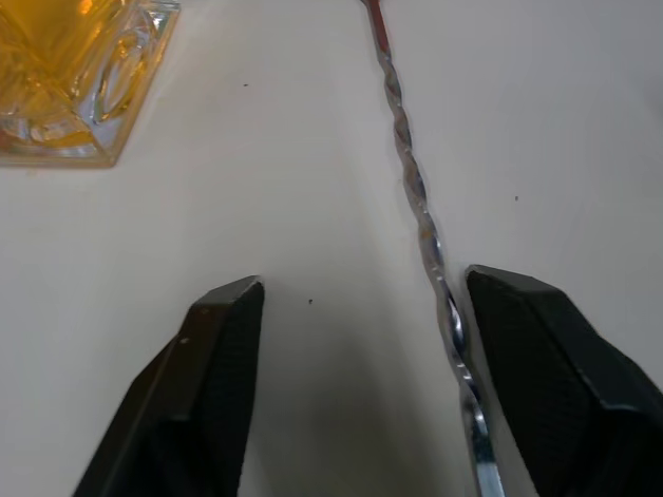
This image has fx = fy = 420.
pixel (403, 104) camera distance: 5 inches
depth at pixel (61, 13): 4 inches
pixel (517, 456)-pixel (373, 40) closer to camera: Pixel (517, 456)
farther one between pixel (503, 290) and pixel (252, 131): Pixel (252, 131)
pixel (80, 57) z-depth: 5 inches
